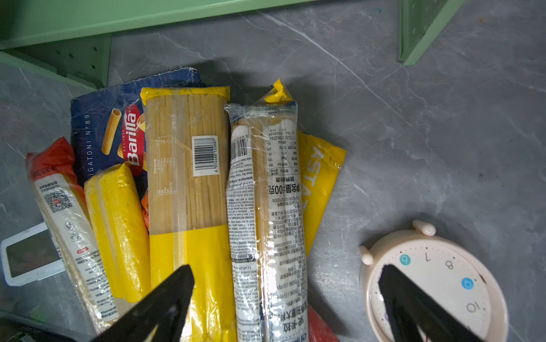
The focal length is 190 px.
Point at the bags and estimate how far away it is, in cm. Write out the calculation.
Location: (189, 177)
Edge pixels: (149, 216), (227, 213)
Apparent size = √((227 − 149)² + (216 − 213)²) = 78 px
Actual size ≈ 7.3 cm
Depth = focal length × actual size / apparent size = 190 × 7.3 / 78 = 17.8 cm
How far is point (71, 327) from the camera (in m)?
0.320
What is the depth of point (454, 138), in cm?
22.6
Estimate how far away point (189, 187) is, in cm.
18.5
